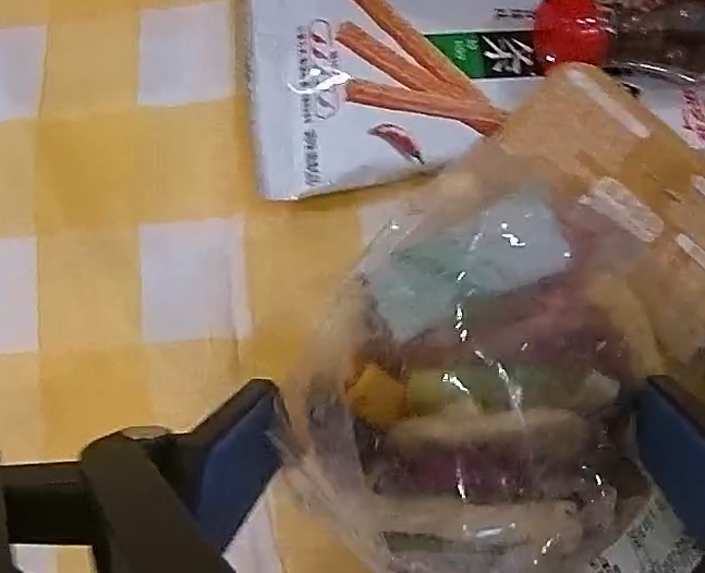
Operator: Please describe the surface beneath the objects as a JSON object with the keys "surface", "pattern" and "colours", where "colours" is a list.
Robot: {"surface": "cloth-covered surface", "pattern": "checked", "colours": ["yellow", "white"]}
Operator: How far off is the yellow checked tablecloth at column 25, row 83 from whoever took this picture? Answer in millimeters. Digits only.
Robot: 207
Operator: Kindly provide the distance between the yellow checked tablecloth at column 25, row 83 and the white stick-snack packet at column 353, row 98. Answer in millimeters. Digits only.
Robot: 92
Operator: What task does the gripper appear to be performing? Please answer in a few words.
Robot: Grasping a clear plastic bag of items
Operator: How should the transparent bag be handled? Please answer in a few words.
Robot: Gently, without crushing its contents
